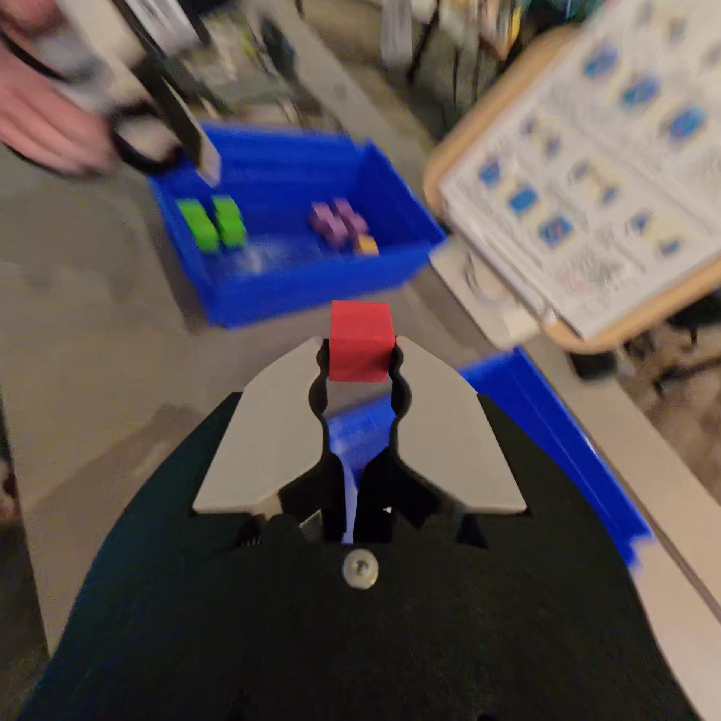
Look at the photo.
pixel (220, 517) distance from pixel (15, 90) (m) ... 0.28
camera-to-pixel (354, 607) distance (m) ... 0.05
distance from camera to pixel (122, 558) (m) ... 0.05
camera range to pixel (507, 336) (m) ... 0.49
